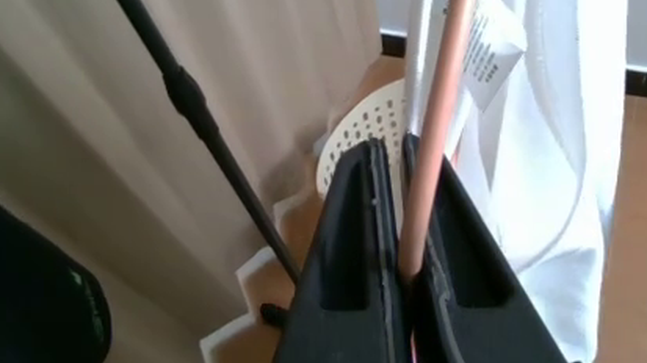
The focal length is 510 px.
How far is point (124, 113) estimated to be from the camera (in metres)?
0.779

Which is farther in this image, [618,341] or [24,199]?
[618,341]

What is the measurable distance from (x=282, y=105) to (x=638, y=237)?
86.2 cm

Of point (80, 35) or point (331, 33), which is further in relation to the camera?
point (331, 33)

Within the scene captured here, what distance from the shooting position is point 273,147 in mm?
1167

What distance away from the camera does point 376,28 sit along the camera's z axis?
1.539 metres

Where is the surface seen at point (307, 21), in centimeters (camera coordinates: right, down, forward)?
(-3.5, -36.7, 115.4)

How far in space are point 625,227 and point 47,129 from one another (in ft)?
3.816

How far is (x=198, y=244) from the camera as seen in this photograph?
3.388 ft

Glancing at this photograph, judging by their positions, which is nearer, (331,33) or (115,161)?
(115,161)

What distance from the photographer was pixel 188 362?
3.681 ft

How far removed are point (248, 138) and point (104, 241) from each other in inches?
14.12

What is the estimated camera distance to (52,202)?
732 millimetres

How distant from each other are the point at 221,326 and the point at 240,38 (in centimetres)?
66.2

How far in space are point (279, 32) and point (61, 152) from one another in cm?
52.0

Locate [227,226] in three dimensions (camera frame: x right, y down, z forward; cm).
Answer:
(-20.5, 9.5, 110.4)

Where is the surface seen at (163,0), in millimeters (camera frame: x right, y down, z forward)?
(-237, -270, 761)

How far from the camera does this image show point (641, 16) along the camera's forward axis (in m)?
1.156

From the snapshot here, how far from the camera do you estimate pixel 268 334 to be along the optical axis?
3.929ft

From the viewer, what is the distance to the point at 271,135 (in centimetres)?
114.5

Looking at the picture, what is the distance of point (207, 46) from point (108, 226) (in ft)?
1.113
